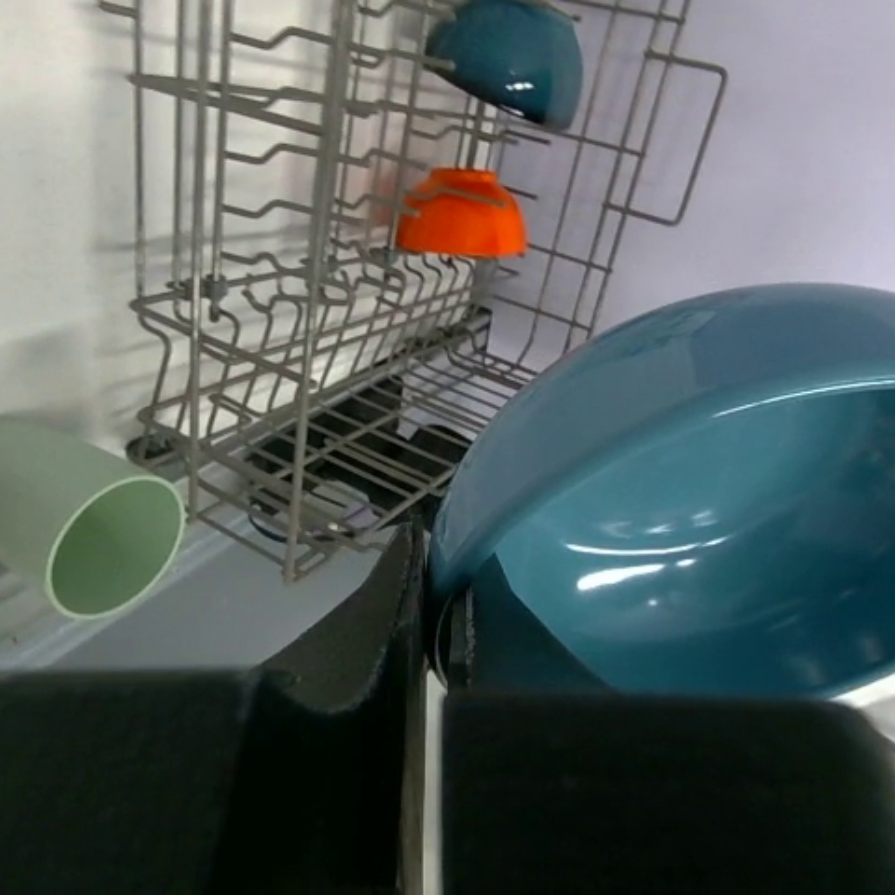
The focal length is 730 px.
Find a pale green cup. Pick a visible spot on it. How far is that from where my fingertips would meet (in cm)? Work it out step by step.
Where the fingertips would meet: pixel (449, 539), depth ≈ 14.9 cm
Pale green cup: pixel (97, 532), depth ≈ 39.8 cm
Ahead = object depth − fingertip depth = 39.8 − 14.9 = 24.9 cm
Right of the fingertips ≈ -20.3 cm
Down from the fingertips ≈ 2.6 cm
Straight-line distance = √(ahead² + right² + down²) = √(24.9² + (-20.3)² + 2.6²) = 32.2 cm
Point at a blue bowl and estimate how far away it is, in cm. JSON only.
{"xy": [776, 489], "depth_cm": 16.4}
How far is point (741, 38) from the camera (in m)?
0.620
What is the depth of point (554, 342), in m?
0.788
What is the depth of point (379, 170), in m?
0.559
